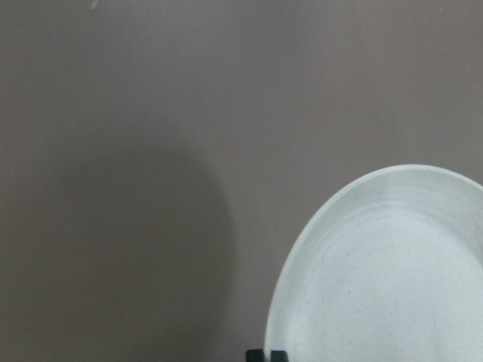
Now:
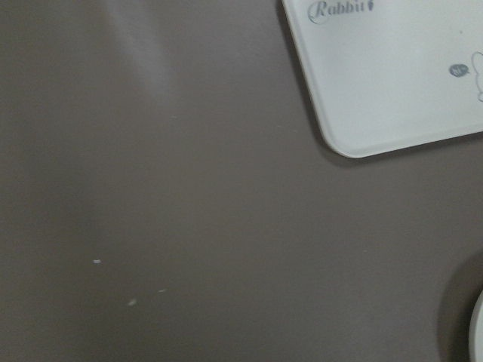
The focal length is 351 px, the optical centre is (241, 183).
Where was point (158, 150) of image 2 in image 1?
out of view
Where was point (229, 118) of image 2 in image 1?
out of view
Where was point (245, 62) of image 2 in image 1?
out of view
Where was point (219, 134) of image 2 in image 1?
out of view
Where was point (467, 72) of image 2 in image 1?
out of view
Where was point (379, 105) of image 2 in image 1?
out of view
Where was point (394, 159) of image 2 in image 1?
out of view
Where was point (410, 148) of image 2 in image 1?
out of view
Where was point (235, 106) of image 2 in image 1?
out of view
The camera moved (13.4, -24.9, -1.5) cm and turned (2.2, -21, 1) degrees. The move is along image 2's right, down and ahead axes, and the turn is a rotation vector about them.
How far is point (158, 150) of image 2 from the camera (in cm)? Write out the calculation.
Same point in image 1: out of view, so can't triangulate
Estimated depth ≈ 32.9 cm
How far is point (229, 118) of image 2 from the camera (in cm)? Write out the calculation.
Same point in image 1: out of view, so can't triangulate
Estimated depth ≈ 34.8 cm
